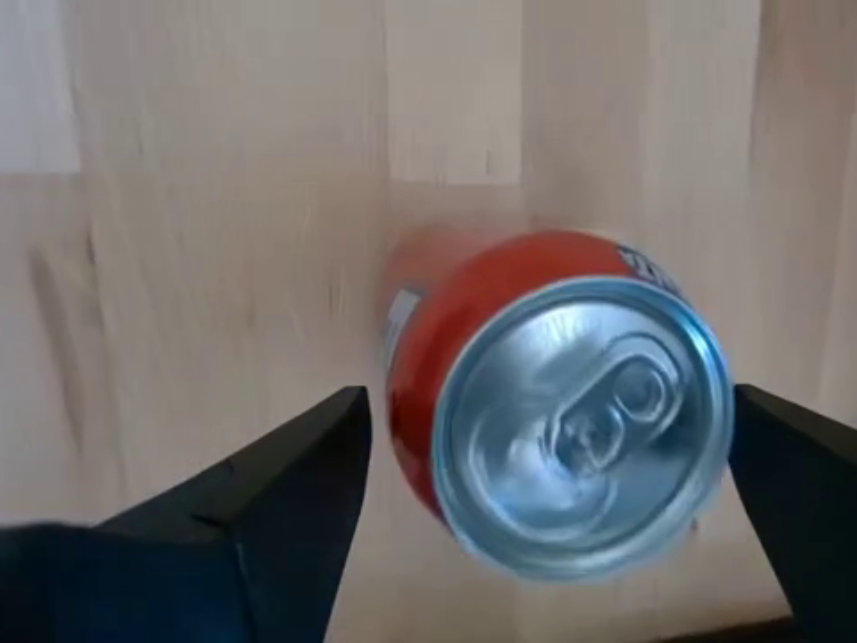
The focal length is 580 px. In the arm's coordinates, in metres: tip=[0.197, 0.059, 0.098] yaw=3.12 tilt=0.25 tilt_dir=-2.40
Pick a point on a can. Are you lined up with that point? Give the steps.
Can: pixel (554, 409)
Going straight down, the gripper lands at: (541, 419)
Gap right in the image ≈ -0.006 m, after correcting for the viewing angle (in raw pixels, the point is right of the landing spot)
Gap up in the image ≈ 0.012 m
Image right, in the arm's axes = (cos(yaw), sin(yaw)) = (cos(3.12), sin(3.12)) = (-1.000, 0.022)
Image up, in the arm's axes = (-sin(yaw), cos(yaw)) = (-0.022, -1.000)
Move = gap right * image right + gap up * image up = -0.006 * (-1.000, 0.022) + 0.012 * (-0.022, -1.000) = (0.006, -0.012) m
Target = tip + move = (0.197, 0.059) + (0.006, -0.012) = (0.203, 0.047) m
Distance to move = sqrt(0.006^2 + (-0.012)^2) = 0.013 m
Lined up (within 0.02 m)? 0.013 < 0.02, so yes
